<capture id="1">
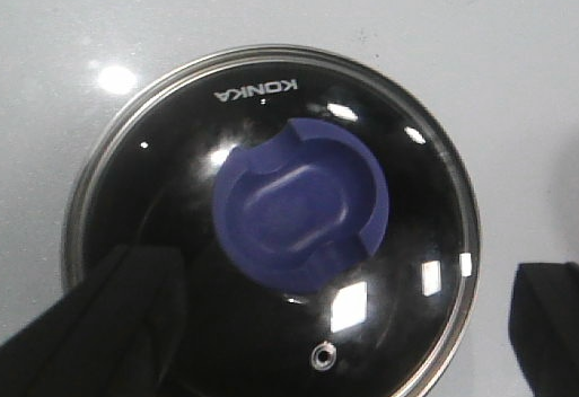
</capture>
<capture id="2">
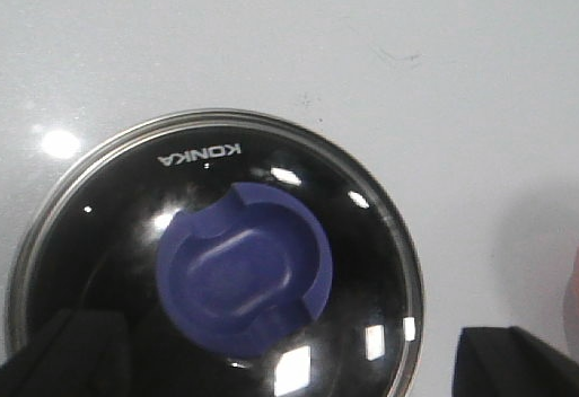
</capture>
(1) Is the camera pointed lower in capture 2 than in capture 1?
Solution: no
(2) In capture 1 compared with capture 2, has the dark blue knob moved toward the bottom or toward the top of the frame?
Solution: toward the top
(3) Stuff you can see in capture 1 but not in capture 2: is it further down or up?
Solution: down
